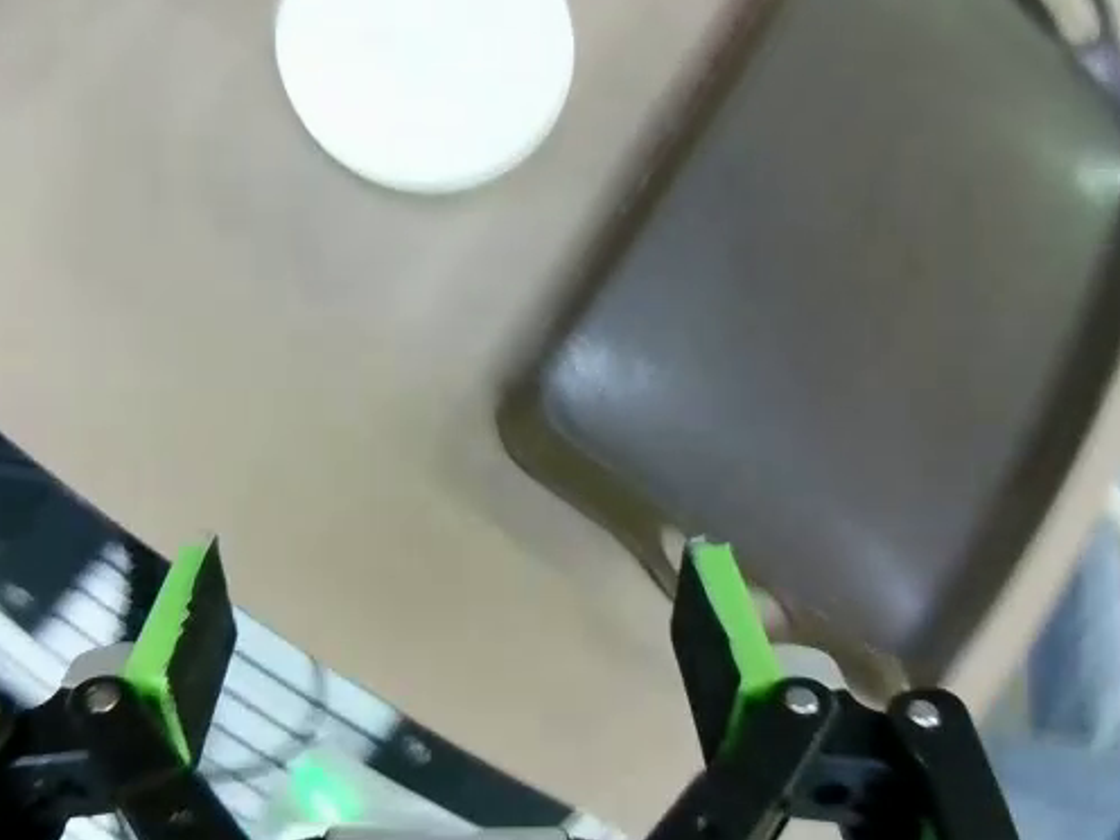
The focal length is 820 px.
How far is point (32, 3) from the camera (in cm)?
33.8
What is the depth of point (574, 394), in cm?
35.7
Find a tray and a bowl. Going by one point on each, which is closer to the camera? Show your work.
Tray: at (881, 274), depth ≈ 35.8 cm
Bowl: at (425, 46), depth ≈ 30.4 cm
Depths: 30.4 < 35.8
Answer: bowl
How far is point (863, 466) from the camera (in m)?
0.362
